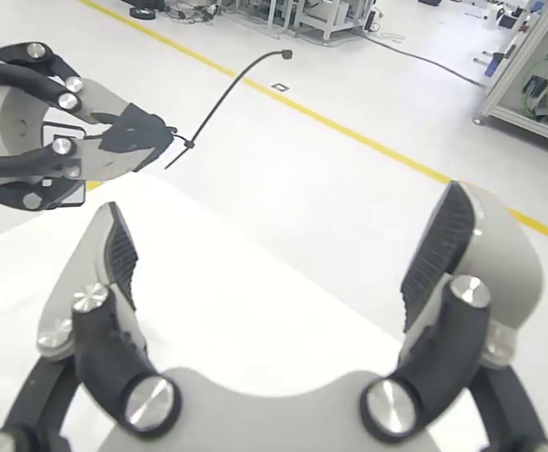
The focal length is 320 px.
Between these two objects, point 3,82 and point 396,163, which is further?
point 396,163

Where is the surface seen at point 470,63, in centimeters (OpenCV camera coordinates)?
(260.7, -217.7, 389.0)

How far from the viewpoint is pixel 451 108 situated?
277.0 cm

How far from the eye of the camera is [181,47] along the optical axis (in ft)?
8.685

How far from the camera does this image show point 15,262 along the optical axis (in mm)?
401

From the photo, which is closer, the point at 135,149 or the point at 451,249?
the point at 451,249

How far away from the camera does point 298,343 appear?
1.341 feet

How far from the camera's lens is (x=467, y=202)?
3.29 inches

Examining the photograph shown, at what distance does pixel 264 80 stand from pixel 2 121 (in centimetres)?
264.6

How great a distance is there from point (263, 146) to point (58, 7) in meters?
2.738

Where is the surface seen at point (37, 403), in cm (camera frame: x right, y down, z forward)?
(-5.1, 3.7, 7.4)

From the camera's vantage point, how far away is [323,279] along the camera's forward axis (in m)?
1.328

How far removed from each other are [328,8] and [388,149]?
235.0 centimetres

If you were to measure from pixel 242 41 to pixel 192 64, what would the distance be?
888mm

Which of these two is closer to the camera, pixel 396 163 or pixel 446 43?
pixel 396 163

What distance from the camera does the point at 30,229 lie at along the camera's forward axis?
0.436m

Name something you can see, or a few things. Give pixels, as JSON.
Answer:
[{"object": "thin black zip tie", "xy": [231, 91]}]

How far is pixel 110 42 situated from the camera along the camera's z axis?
246.0 cm
